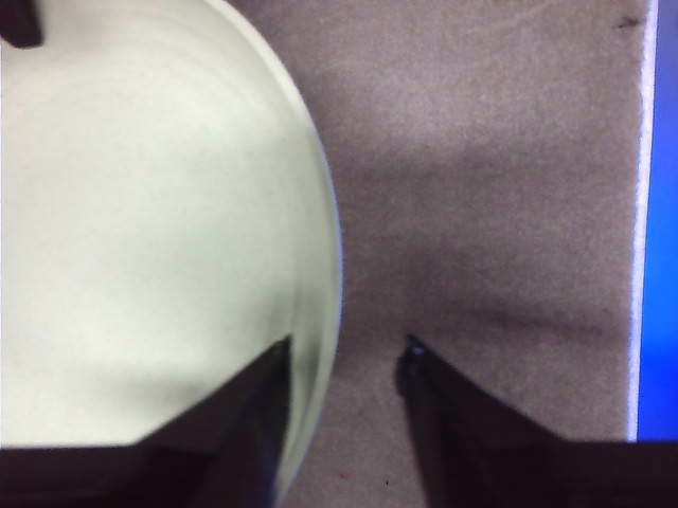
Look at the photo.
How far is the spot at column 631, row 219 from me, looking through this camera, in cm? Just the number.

21.6

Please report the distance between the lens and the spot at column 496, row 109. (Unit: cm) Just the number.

25.3

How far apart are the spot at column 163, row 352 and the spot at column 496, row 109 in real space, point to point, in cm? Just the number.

19.9

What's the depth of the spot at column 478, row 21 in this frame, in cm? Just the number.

26.2

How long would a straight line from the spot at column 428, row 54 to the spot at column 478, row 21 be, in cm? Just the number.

3.1

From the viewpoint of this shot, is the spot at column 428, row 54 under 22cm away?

no

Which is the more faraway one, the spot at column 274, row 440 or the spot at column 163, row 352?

spot at column 163, row 352

